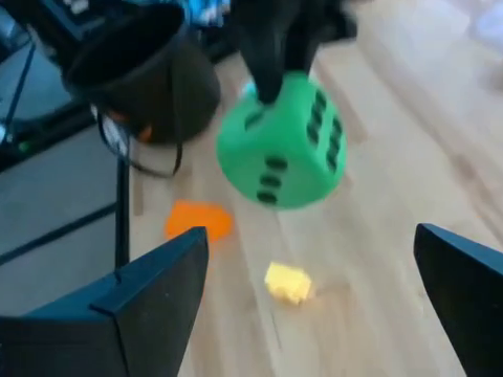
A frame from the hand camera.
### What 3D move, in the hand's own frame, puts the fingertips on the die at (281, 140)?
left: 0.6 in, up: 0.2 in, forward: 5.1 in

